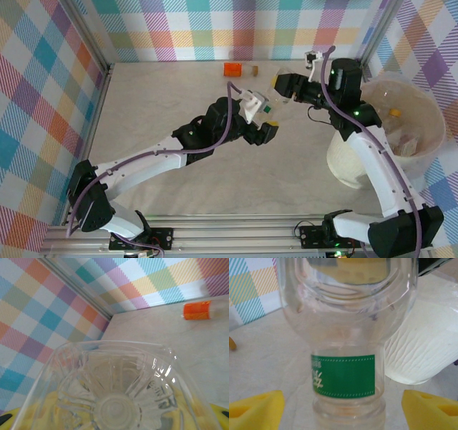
Of the point at (x=70, y=337) and the orange bottle at pixel (x=196, y=310), which lies nearer to the camera? Answer: The orange bottle at pixel (x=196, y=310)
Distance of the point at (x=26, y=319) from the lens? Answer: 67.8 centimetres
Along the viewing direction, how far away is the point at (x=129, y=320)? Answer: 76.8 centimetres
Give the depth of the point at (x=176, y=293) relative to the camera. Answer: 55.8 centimetres
What is the depth value of the point at (x=75, y=314)? Answer: 84.0 centimetres
Which of the point at (x=168, y=286) and the point at (x=40, y=332) is at the greater distance from the camera? Answer: The point at (x=40, y=332)
Find the distance between the orange bottle at pixel (x=196, y=310) and the point at (x=129, y=320). Answer: 37.0 centimetres
